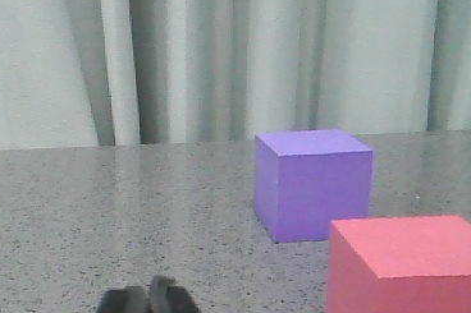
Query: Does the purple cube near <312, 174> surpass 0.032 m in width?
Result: Yes
